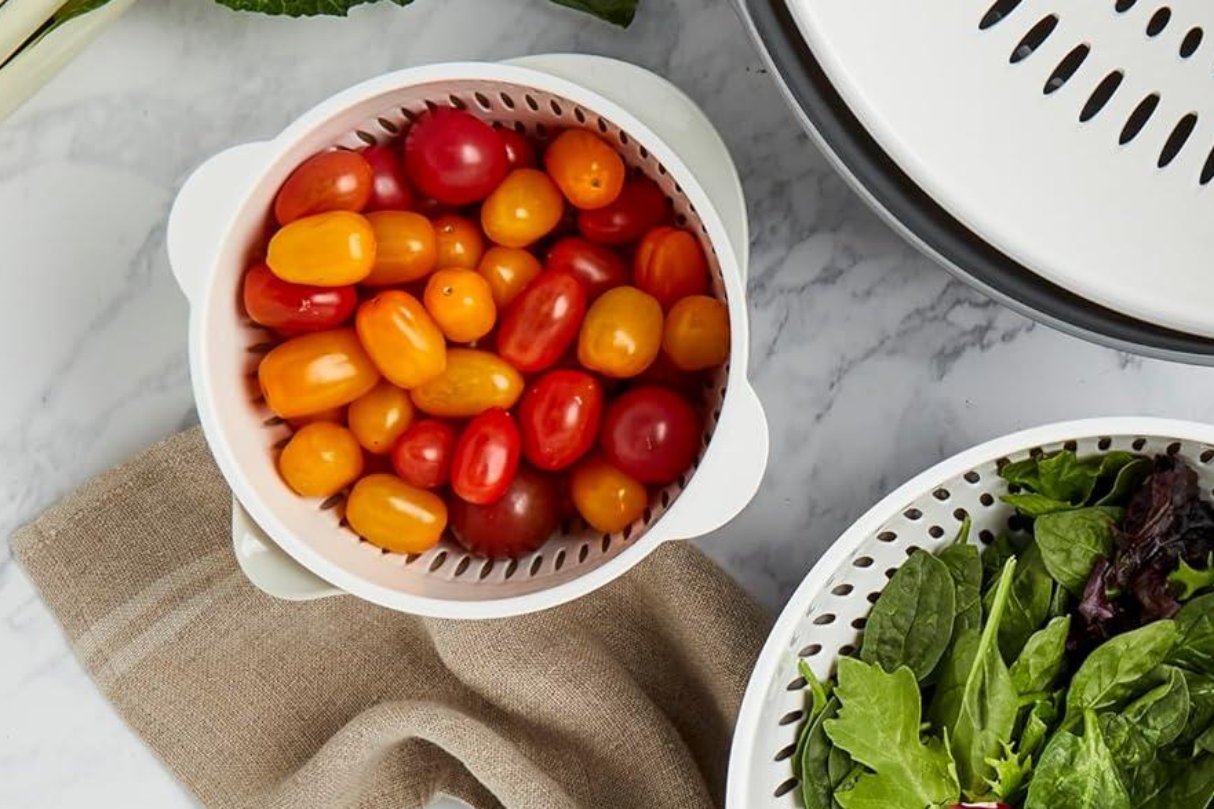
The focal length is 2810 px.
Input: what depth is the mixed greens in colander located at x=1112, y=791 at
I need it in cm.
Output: 74.1
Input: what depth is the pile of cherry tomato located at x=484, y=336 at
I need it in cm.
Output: 77.6
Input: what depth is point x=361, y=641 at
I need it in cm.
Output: 82.1
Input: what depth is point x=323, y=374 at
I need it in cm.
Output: 74.9
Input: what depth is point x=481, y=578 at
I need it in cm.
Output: 77.2
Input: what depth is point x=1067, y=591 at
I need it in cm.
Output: 76.3
